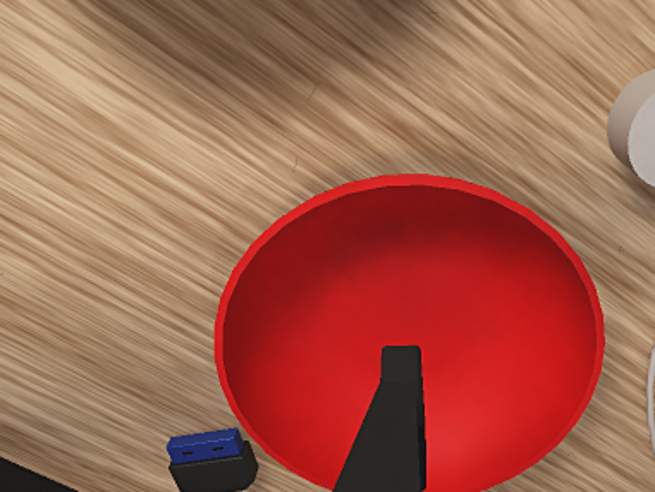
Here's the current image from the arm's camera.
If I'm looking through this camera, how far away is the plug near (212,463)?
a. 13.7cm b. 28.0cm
b.
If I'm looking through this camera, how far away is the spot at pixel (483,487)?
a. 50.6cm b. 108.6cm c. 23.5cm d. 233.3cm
c.
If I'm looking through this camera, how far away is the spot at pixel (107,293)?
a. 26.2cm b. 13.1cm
a.
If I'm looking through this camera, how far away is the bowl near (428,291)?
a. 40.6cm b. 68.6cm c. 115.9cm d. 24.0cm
d.
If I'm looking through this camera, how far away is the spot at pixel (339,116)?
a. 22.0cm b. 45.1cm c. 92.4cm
a.
